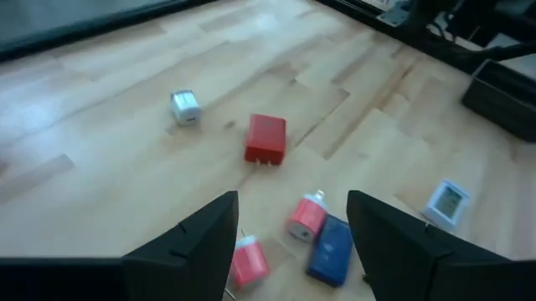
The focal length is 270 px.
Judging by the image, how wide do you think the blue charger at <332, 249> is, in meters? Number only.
0.033
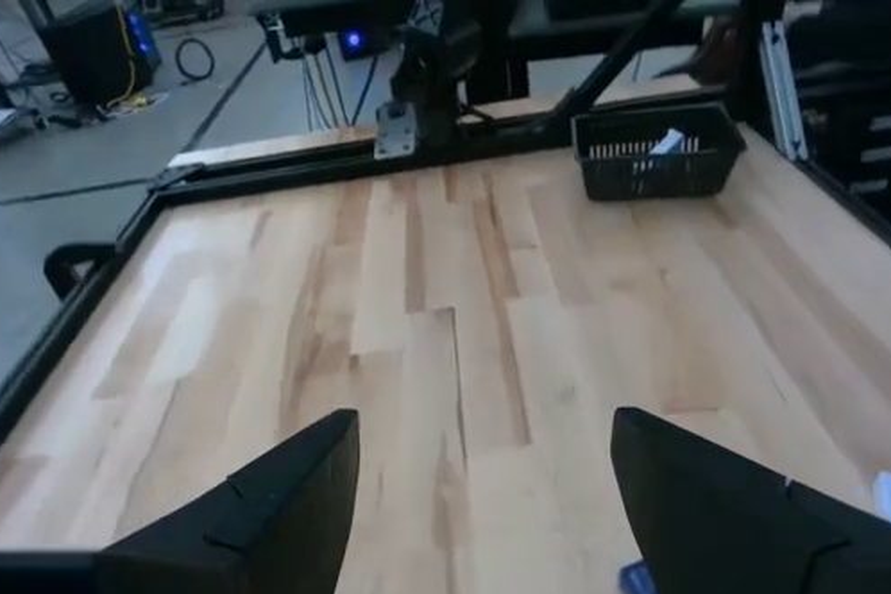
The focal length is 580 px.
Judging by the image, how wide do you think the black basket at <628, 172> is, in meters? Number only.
0.146
